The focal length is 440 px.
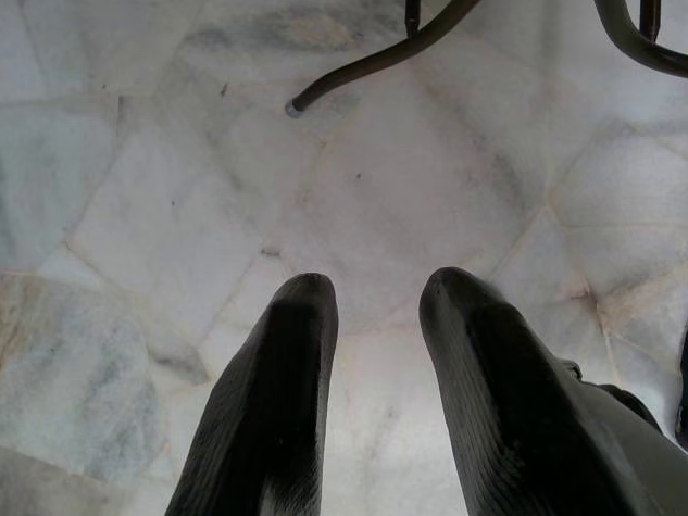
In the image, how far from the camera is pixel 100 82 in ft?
2.705

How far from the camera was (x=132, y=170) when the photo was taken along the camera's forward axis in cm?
78.8

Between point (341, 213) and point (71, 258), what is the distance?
51.1cm

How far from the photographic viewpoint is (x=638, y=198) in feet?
1.958

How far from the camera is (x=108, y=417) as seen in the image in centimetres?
77.9

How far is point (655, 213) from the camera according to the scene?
1.940 feet

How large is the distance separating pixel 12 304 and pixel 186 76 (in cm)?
53.6

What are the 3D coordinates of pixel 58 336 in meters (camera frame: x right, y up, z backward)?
(-0.519, -0.142, -0.807)

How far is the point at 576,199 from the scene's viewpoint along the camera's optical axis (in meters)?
0.614

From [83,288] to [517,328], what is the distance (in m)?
0.881

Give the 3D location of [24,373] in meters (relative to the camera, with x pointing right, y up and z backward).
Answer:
(-0.591, -0.213, -0.823)

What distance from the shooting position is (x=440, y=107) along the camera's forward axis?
2.175 feet

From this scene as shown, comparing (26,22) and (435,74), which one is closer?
(435,74)

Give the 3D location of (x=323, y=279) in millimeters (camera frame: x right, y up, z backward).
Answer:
(-4, -5, -94)

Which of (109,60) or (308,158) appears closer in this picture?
(308,158)

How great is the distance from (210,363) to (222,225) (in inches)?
9.02

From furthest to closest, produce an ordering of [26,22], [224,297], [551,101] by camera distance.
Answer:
[26,22] > [224,297] > [551,101]

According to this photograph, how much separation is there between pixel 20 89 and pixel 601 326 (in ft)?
3.604

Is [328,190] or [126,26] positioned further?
[126,26]

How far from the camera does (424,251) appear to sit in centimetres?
66.1

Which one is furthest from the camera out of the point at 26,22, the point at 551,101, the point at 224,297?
the point at 26,22

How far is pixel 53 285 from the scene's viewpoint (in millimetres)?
814

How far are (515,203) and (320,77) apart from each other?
35.7 centimetres
